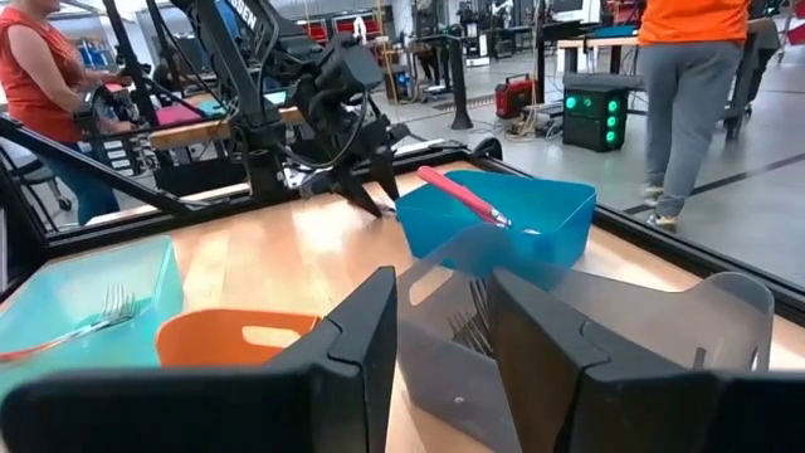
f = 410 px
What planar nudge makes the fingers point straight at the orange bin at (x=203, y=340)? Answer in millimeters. left 152; down 123
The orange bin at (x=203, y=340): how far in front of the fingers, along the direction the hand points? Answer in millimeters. 145
